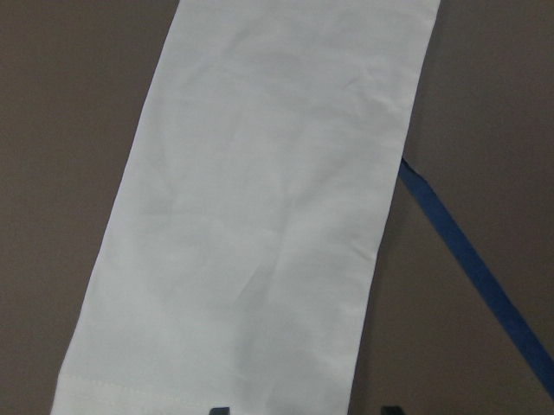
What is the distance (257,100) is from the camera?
205 mm

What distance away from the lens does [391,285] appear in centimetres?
18.3

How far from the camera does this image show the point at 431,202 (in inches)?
7.59

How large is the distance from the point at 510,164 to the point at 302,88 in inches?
4.29

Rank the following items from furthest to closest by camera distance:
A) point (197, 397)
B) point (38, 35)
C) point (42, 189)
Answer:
point (38, 35)
point (42, 189)
point (197, 397)

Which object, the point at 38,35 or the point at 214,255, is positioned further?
the point at 38,35

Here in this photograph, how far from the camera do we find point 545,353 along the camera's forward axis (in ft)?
0.574

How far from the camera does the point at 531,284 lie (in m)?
0.182

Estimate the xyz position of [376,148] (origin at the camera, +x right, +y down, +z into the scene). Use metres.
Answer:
(0.049, -0.030, 0.198)

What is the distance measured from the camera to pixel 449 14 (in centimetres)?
21.9

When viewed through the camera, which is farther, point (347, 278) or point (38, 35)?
point (38, 35)

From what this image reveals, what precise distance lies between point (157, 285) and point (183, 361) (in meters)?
0.035

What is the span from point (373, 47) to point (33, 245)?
197 millimetres

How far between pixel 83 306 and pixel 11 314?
0.109 feet

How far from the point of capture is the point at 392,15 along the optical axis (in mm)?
217

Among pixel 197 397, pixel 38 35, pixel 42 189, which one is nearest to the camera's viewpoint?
pixel 197 397

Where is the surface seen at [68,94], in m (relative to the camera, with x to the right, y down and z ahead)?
(-0.109, -0.060, 0.209)

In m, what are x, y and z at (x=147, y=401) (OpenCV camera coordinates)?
(-0.055, 0.082, 0.172)

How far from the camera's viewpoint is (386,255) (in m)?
0.186

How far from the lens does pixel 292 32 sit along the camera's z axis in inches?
8.43

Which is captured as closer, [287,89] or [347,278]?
[347,278]

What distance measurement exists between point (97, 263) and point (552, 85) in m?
0.244

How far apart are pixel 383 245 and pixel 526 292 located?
6.7 cm
